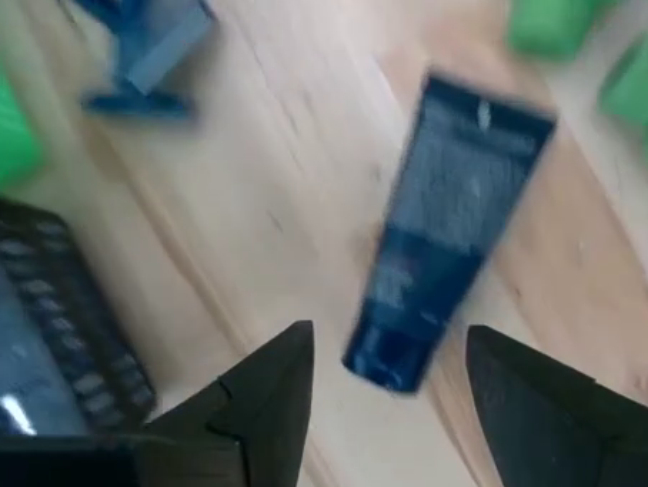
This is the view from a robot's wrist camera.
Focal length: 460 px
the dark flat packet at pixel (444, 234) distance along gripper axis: 4.4 centimetres.
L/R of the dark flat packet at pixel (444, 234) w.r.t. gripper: Right.
